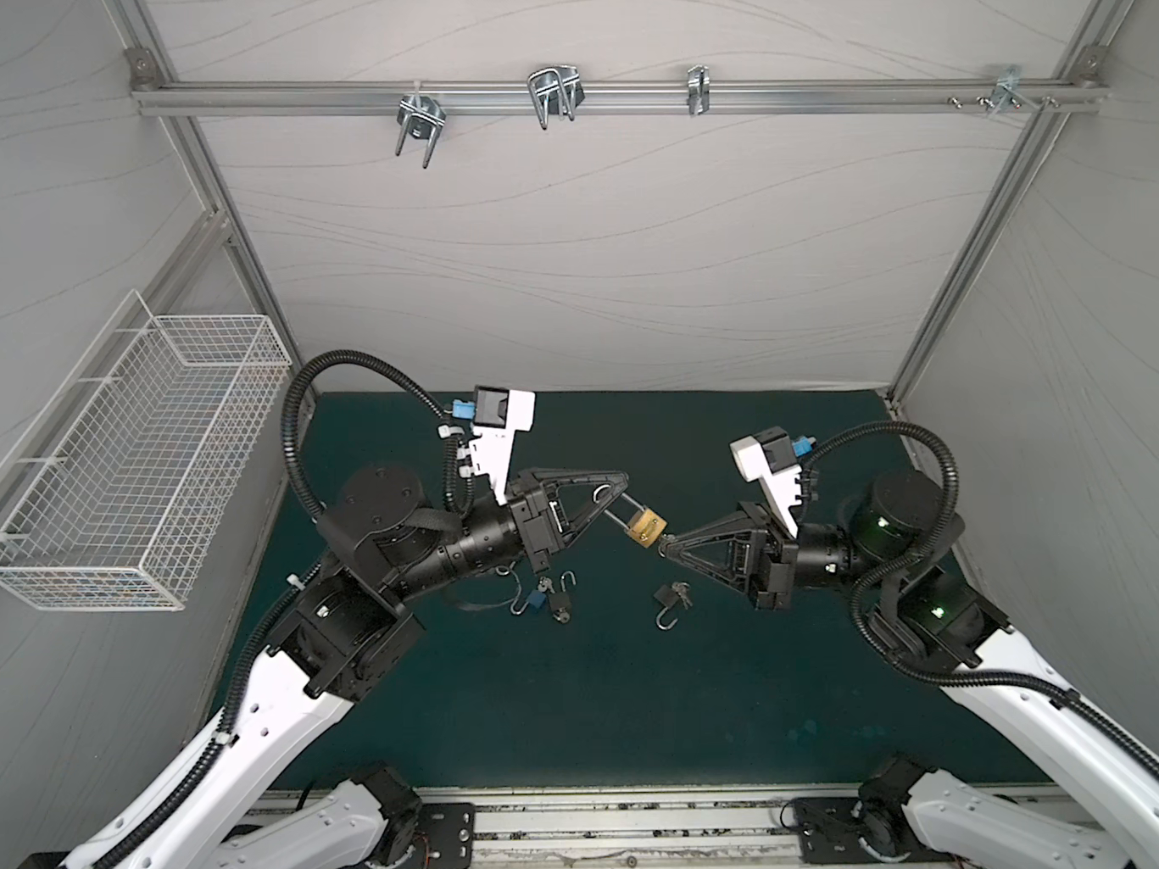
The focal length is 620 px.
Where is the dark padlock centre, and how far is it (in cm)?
(561, 611), 94.2 cm
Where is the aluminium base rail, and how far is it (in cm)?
(683, 833), 77.0 cm
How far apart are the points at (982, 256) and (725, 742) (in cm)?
86.8
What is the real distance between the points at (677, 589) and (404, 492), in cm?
63.2
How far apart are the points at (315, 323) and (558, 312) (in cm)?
45.4
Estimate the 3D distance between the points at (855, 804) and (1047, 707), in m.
0.404
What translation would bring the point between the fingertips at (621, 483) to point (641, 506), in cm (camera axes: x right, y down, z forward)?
1.8, 2.1, 1.1
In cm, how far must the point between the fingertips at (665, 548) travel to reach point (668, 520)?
3.0
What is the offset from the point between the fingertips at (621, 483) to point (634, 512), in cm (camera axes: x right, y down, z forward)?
1.2, 2.6, 1.4
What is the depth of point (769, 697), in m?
0.869
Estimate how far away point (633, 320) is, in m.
1.153
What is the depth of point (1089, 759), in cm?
43.6
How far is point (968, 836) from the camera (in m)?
0.584
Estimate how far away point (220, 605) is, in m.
0.961
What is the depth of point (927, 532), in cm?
47.2
